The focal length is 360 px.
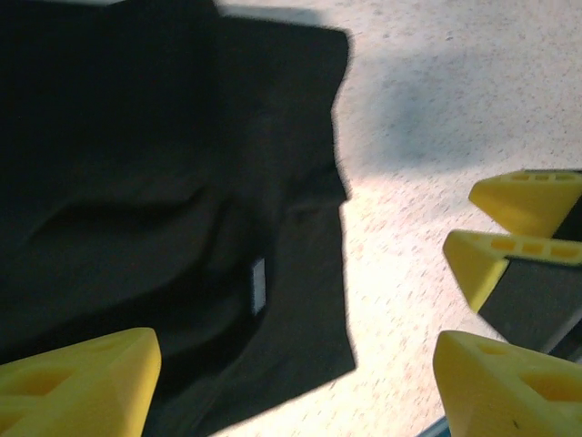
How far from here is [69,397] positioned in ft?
0.199

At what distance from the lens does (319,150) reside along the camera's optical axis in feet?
0.795

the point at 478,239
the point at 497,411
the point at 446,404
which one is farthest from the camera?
the point at 478,239

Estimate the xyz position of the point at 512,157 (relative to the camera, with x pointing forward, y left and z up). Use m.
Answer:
(0.363, -0.229, 0.063)

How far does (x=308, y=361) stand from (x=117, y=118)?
19.9cm

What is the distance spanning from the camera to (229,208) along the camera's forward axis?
20.1 cm

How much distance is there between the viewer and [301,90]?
0.225 meters

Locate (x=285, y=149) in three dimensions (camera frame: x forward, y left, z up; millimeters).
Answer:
(228, 3, 44)

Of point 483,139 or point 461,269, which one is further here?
point 483,139

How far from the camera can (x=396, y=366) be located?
1.011 ft

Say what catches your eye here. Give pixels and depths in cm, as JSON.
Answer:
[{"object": "shirt", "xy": [164, 200], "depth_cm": 18.1}, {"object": "small white tag", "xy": [258, 286], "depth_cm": 21.3}]

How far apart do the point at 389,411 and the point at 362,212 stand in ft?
0.597

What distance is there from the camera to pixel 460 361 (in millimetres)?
79

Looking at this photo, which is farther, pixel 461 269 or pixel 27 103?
pixel 461 269

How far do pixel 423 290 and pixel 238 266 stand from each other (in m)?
0.188

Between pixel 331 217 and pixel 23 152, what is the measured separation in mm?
179

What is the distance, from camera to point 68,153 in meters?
0.154

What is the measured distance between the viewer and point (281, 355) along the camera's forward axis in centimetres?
24.4
